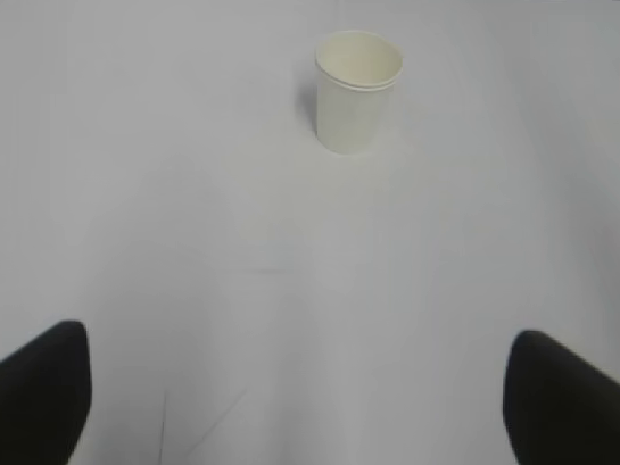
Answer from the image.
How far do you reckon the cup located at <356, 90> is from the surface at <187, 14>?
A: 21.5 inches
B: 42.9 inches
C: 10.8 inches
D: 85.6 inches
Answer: C
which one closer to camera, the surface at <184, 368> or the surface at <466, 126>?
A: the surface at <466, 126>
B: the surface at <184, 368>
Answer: B
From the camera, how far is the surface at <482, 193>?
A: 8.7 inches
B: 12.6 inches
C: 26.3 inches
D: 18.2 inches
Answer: D
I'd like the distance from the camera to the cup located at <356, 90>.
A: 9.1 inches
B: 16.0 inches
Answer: B
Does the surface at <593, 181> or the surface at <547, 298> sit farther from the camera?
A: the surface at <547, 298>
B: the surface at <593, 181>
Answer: B
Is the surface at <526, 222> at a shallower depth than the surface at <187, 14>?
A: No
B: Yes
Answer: B
